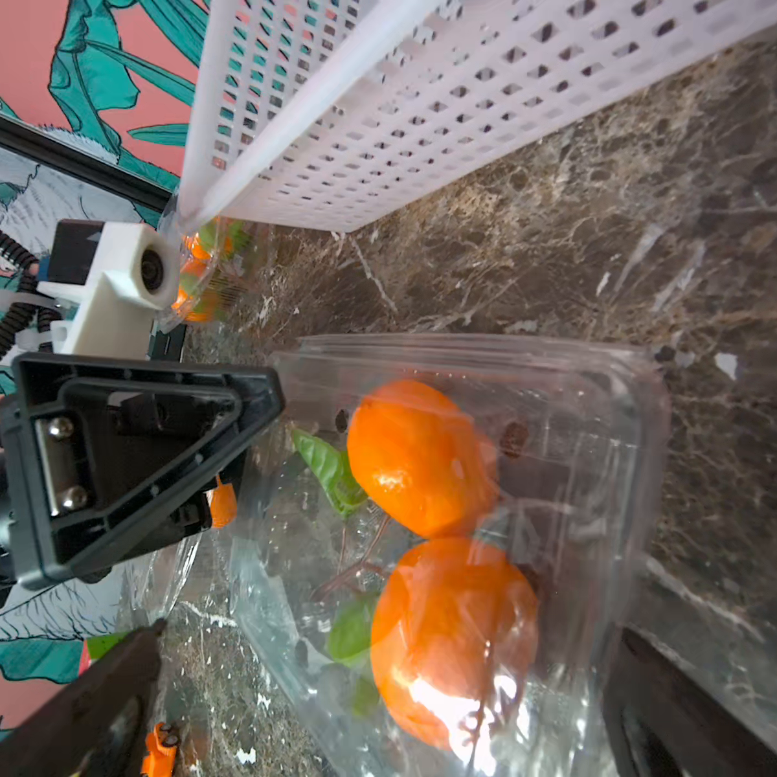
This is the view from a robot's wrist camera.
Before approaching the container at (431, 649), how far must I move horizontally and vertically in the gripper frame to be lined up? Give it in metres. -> Right 0.016 metres and down 0.032 metres
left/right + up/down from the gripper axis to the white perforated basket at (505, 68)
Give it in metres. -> Right 0.040 metres and up 0.114 metres
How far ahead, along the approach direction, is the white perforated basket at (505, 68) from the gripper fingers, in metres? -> Approximately 0.108 metres
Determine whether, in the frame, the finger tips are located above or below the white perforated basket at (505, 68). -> Below
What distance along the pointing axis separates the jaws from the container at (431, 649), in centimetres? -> Approximately 2.3 centimetres
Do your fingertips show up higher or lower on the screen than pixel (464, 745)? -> Higher
